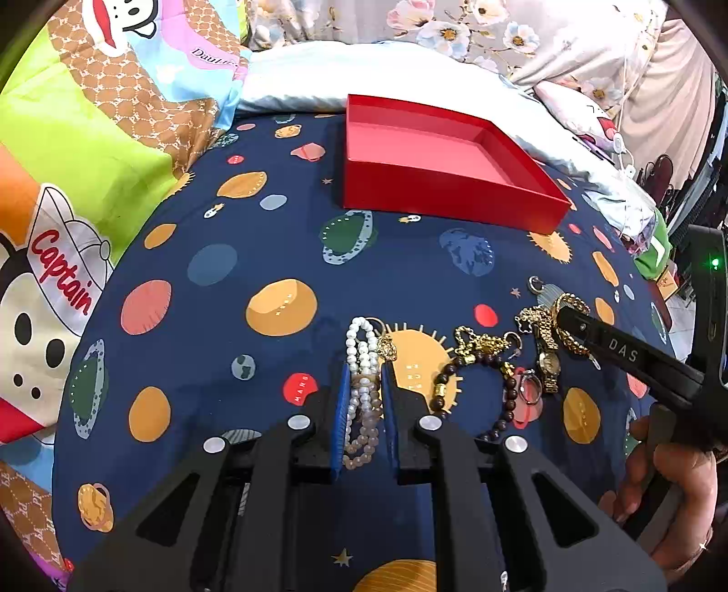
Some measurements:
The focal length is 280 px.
Operator: How far does point (220, 468) lie from the point of view of this shot (metres)?
Robot: 0.053 m
Operator: Point (582, 429) — depth (metres)?
Robot: 0.146 m
Operator: From where this photo was taken, how far away is point (461, 167) (metres)?
Robot: 0.331 m
